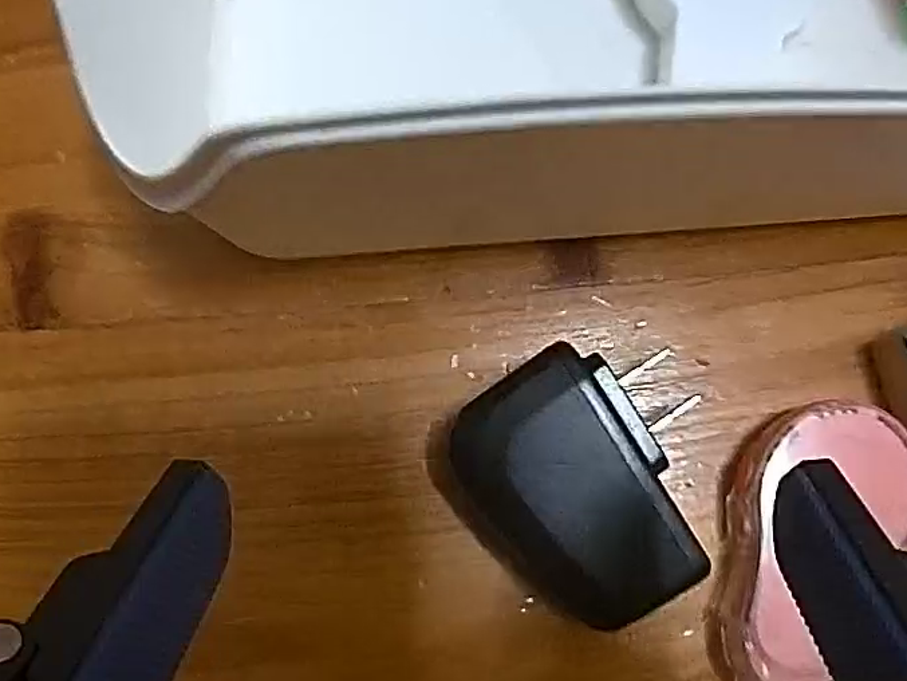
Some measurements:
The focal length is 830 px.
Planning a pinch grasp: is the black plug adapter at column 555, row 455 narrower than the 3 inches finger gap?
Yep

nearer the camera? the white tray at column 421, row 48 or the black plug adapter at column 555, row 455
That's the black plug adapter.

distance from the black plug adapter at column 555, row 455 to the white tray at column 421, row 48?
The distance is about 10.6 centimeters.

